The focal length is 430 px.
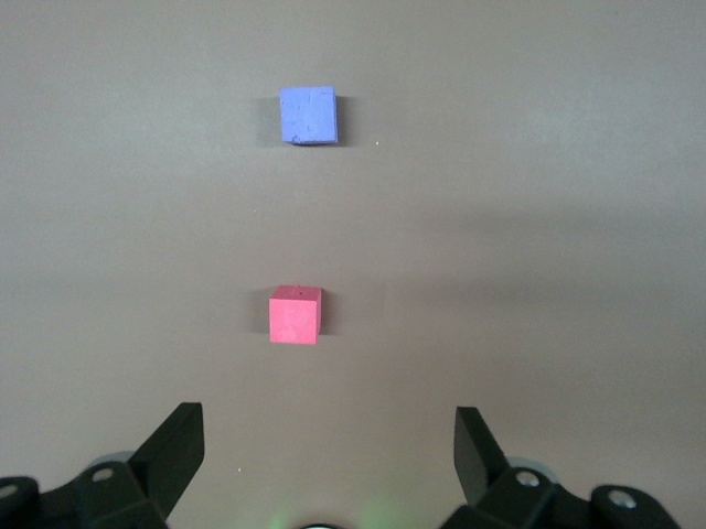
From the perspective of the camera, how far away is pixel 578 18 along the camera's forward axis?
1.671 ft

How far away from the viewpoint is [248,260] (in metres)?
0.586

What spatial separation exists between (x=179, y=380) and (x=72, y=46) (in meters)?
0.462

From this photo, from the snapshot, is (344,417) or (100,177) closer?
(100,177)

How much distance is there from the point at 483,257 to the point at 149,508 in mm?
539

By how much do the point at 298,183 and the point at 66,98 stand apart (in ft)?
1.021

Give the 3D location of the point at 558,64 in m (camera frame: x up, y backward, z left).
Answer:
(0.252, -0.522, -0.249)

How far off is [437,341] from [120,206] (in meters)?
0.472

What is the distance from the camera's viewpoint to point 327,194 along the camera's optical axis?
56.3 cm

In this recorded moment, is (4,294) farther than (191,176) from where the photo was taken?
Yes

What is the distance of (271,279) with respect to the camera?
591 mm

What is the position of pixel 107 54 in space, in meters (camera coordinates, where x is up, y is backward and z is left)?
(0.267, -0.526, 0.309)

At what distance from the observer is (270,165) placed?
1.822 ft

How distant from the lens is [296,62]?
52.5 centimetres

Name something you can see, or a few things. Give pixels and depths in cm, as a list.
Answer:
- purple-blue cube (307, 115): 48.5 cm
- red-pink cube (296, 316): 54.4 cm

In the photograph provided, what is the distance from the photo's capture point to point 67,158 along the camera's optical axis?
55.6 cm

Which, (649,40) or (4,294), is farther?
(4,294)

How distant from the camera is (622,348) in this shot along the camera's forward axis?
1.997 ft
